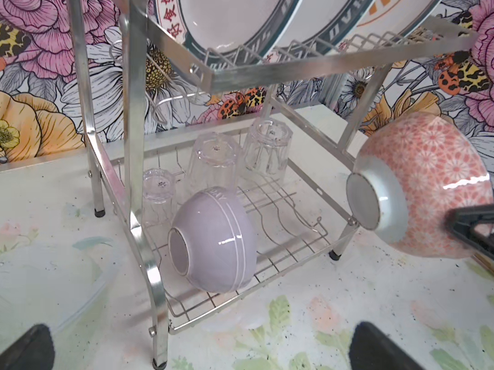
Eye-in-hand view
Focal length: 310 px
In this photo, with respect to the dish rack at column 298, row 234, does the white bowl at column 213, row 234 appear left or right? Left
Moving the orange patterned bowl at column 419, row 175 horizontally to reach the white bowl at column 213, row 234: right or left? Left
In the robot's view, is the white bowl at column 213, row 234 wider than 0.2 metres? Reply YES or NO. NO
Looking at the frame, which way is the dish rack at column 298, row 234 from the orange patterned bowl at column 419, row 175, up or down? Down
To end up at the white bowl at column 213, row 234, does the dish rack at column 298, row 234 have to move farther from the camera or closer to it? Closer
